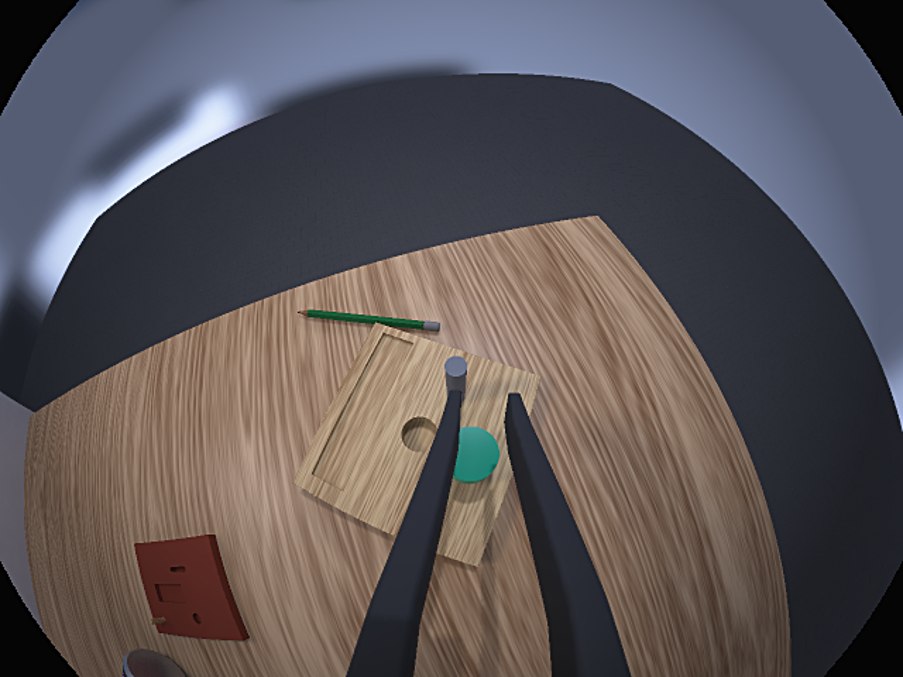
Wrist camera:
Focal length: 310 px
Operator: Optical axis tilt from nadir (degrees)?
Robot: 30 deg
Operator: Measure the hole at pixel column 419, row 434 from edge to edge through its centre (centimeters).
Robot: 2.4 cm
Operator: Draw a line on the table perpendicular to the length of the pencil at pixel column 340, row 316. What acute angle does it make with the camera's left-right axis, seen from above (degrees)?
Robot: 81 deg
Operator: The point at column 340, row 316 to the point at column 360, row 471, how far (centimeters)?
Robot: 13.3 cm
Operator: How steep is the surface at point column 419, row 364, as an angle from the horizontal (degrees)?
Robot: 0 deg
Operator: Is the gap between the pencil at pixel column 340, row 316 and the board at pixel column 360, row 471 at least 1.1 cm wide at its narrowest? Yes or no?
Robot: no
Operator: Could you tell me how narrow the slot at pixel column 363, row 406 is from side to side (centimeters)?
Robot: 2.6 cm
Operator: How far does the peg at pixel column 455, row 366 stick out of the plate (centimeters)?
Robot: 4.9 cm
